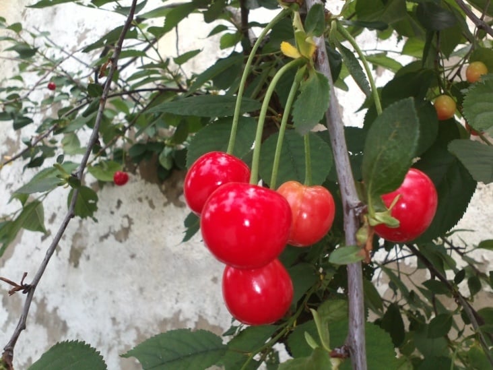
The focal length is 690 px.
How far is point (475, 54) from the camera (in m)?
0.265
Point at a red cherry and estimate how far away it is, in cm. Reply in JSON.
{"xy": [245, 224], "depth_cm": 15.7}
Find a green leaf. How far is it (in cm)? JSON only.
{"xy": [446, 182], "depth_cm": 24.7}
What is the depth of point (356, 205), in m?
0.149
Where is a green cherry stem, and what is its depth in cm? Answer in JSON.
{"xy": [246, 74], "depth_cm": 19.1}
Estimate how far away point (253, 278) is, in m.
0.175
